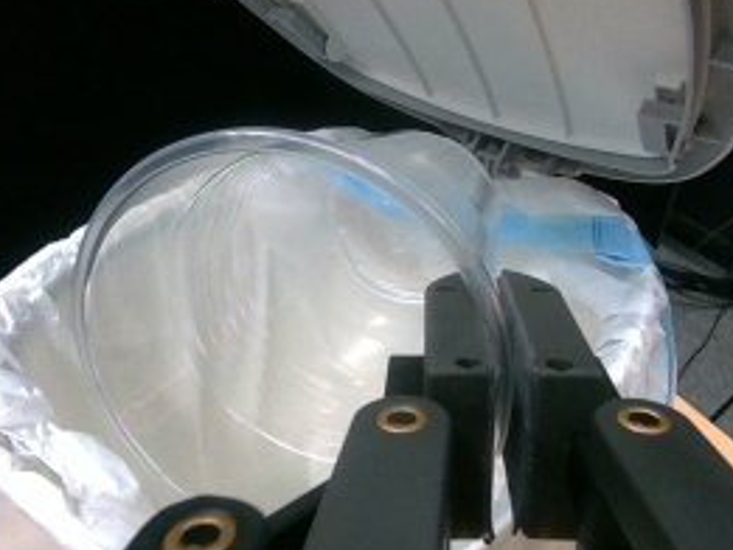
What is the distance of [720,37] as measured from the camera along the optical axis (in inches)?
4.92

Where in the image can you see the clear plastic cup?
(265, 326)

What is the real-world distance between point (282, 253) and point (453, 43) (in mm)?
97

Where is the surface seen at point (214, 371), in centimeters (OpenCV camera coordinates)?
(-4.3, 2.8, 18.1)

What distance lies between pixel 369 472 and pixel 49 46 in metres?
1.136

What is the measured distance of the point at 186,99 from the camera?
1.086m

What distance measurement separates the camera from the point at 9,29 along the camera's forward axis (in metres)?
0.997

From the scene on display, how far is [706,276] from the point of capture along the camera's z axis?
4.770 ft

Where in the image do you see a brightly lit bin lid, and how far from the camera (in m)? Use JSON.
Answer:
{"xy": [535, 46], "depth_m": 0.186}

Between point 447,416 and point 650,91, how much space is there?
14.1 centimetres

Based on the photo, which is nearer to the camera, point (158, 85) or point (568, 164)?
point (568, 164)

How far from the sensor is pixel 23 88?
104.1 cm

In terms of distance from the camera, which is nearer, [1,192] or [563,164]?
[563,164]

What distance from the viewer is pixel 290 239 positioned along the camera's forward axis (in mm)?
187

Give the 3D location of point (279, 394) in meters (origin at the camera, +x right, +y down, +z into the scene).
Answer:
(-0.025, 0.034, 0.178)

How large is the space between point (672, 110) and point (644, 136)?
0.016 metres

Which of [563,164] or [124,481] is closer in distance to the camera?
[124,481]

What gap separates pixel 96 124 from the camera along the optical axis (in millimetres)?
1085

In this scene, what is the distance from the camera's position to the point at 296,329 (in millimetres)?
183
